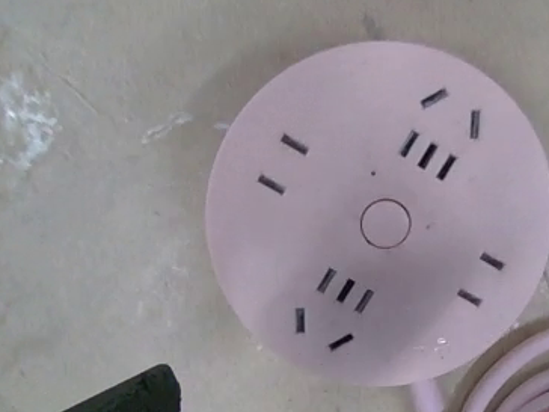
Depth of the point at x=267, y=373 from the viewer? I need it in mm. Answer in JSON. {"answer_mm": 223}
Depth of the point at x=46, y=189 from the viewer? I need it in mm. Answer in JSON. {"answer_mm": 218}
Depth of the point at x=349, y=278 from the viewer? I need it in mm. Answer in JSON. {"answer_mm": 186}
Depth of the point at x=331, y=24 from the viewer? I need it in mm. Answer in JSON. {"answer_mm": 203}
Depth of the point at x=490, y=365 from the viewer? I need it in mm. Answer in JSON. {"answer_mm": 218}
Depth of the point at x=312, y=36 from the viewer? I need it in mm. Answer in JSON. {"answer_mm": 204}
